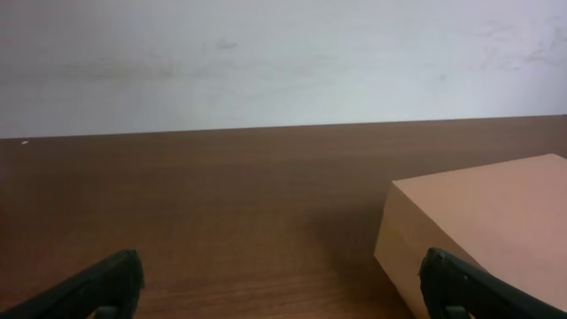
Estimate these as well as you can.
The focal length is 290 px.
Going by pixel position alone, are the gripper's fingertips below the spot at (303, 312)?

No.

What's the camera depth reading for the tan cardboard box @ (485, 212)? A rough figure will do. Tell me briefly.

The camera is 9 inches from the tan cardboard box.

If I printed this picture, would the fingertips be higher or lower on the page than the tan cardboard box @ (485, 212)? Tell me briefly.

The fingertips are lower in the picture.

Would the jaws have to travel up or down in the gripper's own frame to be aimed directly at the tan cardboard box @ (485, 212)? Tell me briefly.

Shift down.

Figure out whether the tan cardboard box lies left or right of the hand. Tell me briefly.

The answer is right.

